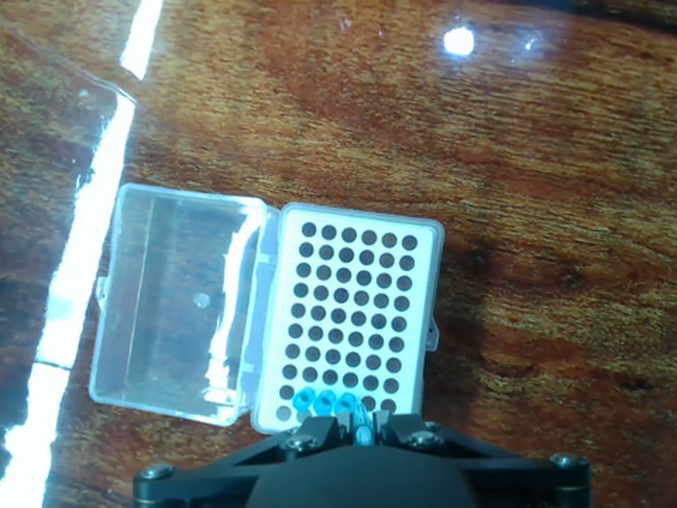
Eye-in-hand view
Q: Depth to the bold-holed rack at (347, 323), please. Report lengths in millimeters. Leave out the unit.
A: 325
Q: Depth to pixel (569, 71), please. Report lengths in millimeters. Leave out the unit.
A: 374
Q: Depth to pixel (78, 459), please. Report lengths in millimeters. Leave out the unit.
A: 395
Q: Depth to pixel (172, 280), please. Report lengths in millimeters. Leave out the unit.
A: 390
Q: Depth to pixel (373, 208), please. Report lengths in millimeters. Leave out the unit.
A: 383
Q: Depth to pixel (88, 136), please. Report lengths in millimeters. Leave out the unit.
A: 401
